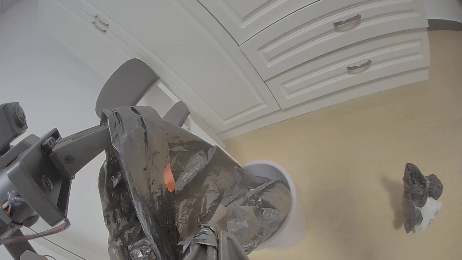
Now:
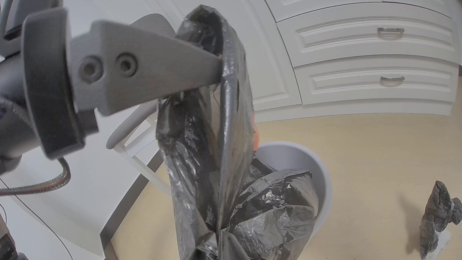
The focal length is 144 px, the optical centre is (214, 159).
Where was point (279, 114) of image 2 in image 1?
[263, 121]
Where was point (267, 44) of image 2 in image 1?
[236, 66]
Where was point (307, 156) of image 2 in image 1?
[275, 169]
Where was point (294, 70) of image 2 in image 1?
[266, 83]
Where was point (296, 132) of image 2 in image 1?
[281, 135]
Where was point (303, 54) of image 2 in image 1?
[270, 67]
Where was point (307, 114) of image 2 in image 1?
[288, 116]
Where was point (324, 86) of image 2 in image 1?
[296, 89]
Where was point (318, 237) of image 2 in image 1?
[310, 227]
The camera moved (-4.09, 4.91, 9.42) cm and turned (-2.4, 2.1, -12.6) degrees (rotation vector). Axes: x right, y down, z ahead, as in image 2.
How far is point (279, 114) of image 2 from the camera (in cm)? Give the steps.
Match in image 1: (263, 121)
Lens distortion: too large to triangulate
Estimated depth ≈ 68.8 cm
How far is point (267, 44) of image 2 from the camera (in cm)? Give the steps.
Match in image 1: (236, 66)
Lens distortion: too large to triangulate
Estimated depth ≈ 44.4 cm
